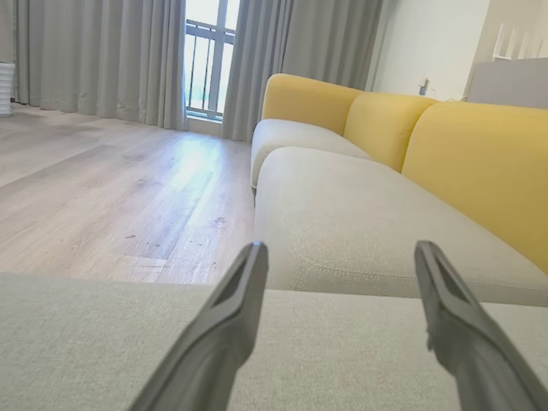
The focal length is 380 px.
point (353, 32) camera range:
135 inches.
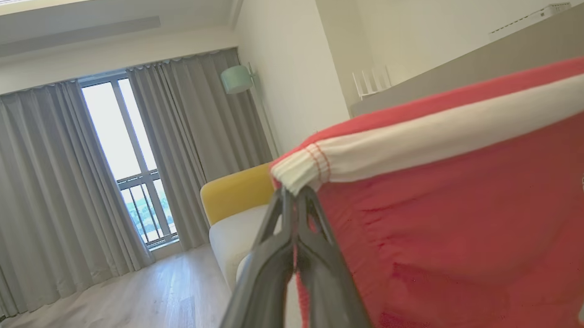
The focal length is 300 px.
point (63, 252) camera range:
112 inches.
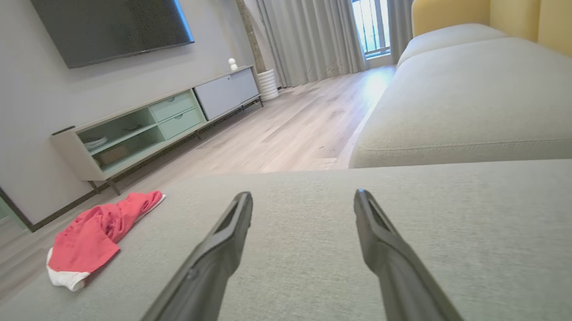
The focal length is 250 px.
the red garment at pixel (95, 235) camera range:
15 inches.
